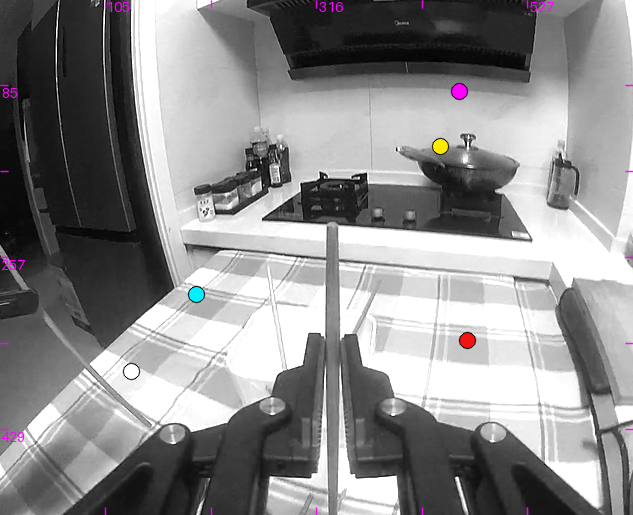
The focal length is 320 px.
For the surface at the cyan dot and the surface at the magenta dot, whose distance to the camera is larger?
The surface at the magenta dot.
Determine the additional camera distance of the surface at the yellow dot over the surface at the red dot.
0.615 meters.
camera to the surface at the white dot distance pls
0.496 meters.
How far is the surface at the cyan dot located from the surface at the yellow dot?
0.998 meters.
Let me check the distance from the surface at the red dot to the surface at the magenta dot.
0.944 meters.
